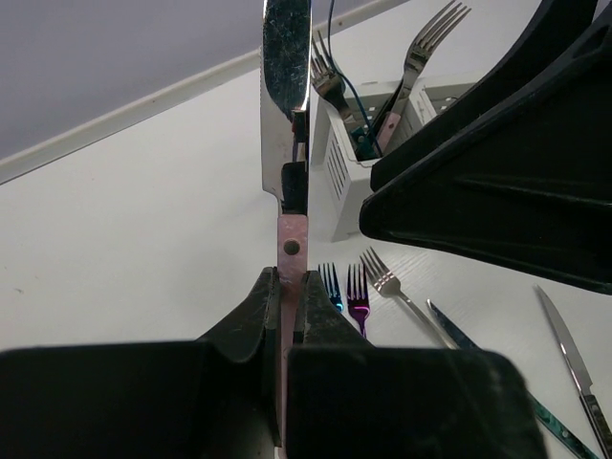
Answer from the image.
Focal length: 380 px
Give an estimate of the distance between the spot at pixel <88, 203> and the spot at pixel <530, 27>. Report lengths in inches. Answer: ~17.6 in
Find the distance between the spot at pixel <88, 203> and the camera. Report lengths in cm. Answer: The spot at pixel <88, 203> sits about 43.0 cm away.
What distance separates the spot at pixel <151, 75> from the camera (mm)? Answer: Somewhere near 496 mm.
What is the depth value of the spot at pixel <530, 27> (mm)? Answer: It's roughly 145 mm from the lens.
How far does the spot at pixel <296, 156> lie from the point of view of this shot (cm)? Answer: The camera is 12.6 cm from the spot at pixel <296, 156>.
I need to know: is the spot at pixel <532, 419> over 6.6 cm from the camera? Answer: nope
